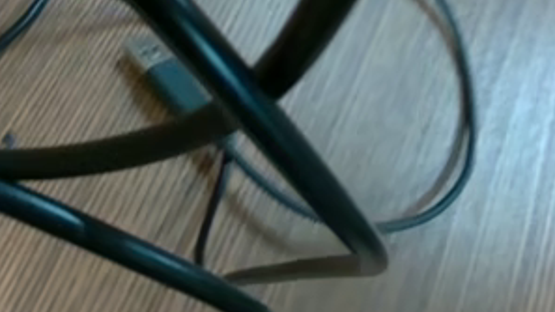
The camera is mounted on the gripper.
<question>Next, the distance between the point at (341, 305) and the point at (458, 159).
(A) 3 inches (B) 2 inches (C) 5 inches (D) 8 inches</question>
<answer>A</answer>
<question>How far is the point at (191, 245) from where the picture was taken?
(A) 8 inches (B) 14 inches</question>
<answer>A</answer>
<question>What distance is the point at (355, 281) from the camera at?
(A) 9 inches (B) 14 inches</question>
<answer>A</answer>
